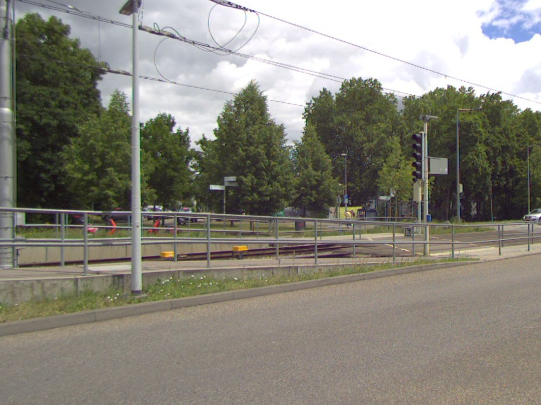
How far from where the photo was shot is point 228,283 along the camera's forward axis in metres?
7.72

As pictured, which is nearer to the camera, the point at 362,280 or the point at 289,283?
the point at 289,283

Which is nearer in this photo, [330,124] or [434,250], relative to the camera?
[434,250]

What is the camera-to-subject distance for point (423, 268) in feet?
33.2

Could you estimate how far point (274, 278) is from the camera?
8325mm

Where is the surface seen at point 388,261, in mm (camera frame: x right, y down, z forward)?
(2548, 1226, 10230)

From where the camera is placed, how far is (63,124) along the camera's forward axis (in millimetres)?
29668

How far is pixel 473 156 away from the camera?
1954 inches

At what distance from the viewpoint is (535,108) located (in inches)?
2547

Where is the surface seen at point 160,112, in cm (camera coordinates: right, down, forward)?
(-845, -682, 3929)

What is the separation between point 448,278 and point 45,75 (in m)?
26.2

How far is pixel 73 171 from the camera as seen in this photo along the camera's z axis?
24.7 metres

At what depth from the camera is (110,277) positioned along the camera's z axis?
7.30 m

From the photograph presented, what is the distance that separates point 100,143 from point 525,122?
59907 millimetres

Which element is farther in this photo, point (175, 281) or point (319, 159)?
point (319, 159)

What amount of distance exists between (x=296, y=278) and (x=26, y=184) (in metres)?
25.2

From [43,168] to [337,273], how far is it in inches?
918

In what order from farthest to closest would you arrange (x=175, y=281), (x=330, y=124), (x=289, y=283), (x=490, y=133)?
(x=330, y=124), (x=490, y=133), (x=289, y=283), (x=175, y=281)

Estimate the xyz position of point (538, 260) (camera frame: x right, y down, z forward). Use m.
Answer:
(6.91, 1.44, 11.77)

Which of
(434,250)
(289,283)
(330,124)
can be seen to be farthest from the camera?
(330,124)

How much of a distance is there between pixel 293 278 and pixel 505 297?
11.4 feet

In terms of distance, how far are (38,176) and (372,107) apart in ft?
182

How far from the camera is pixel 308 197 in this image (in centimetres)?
4020
